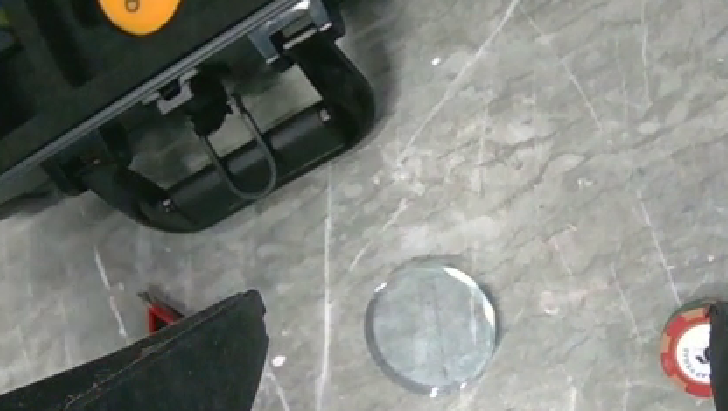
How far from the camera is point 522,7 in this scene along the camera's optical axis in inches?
13.11

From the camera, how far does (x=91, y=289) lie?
0.441 meters

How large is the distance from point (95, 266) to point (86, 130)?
103mm

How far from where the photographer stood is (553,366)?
0.346 metres

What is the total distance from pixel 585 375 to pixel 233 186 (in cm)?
18.6

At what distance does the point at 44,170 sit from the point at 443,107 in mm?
184

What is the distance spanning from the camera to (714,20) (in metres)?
0.302

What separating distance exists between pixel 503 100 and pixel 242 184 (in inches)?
5.05

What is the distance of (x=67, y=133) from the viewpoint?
366 mm

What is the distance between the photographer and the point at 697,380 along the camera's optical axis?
305mm

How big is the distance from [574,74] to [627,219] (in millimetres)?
69

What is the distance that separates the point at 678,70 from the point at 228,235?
234 millimetres

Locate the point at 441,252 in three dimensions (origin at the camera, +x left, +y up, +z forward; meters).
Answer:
(-0.038, -0.022, 0.361)

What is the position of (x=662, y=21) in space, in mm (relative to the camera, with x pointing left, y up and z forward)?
(-128, 79, 310)

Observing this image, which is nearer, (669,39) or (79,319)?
(669,39)

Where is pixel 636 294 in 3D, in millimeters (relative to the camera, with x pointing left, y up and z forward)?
(-123, -40, 328)

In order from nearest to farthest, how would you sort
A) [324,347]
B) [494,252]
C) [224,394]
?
1. [224,394]
2. [494,252]
3. [324,347]

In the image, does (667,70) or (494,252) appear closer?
(667,70)

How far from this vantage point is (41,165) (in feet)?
1.246

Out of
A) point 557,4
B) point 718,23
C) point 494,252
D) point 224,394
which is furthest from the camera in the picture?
point 494,252

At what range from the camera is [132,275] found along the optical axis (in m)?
0.430

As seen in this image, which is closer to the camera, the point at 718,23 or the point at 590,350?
the point at 718,23

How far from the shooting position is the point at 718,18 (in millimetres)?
301
